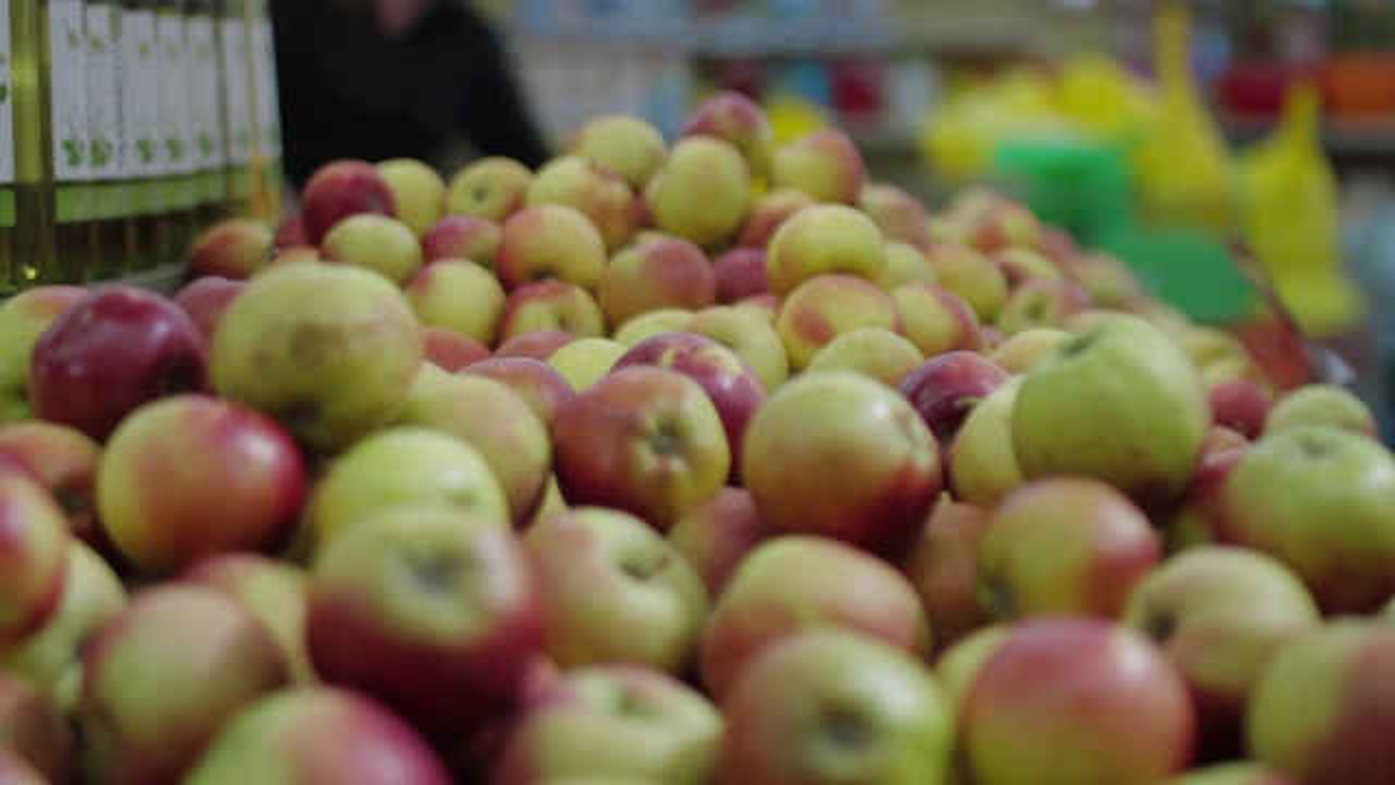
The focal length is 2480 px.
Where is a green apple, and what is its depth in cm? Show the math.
Pixel: (1114, 411)
Opposite edges: (1019, 400), (1210, 424)
Span in the image = sqrt((1210 - 1019)**2 + (424 - 400)**2) = 193 px
Physical span ~ 7.1 cm
Distance = focal length * physical span / span in the image = 2480 * 7.1 / 193 = 91.2 cm
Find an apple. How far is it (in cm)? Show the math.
Pixel: (805, 605)
Opposite edges: (702, 633), (910, 583)
Span in the image = sqrt((910 - 702)**2 + (633 - 583)**2) = 214 px
Physical span ~ 7.2 cm
Distance = focal length * physical span / span in the image = 2480 * 7.2 / 214 = 83.4 cm
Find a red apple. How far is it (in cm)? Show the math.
Pixel: (114, 358)
Opposite edges: (29, 393), (195, 325)
Span in the image = sqrt((195 - 29)**2 + (393 - 325)**2) = 179 px
Physical span ~ 6.7 cm
Distance = focal length * physical span / span in the image = 2480 * 6.7 / 179 = 92.8 cm
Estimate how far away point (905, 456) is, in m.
0.899
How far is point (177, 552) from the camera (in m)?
0.849
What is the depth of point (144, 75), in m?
1.355
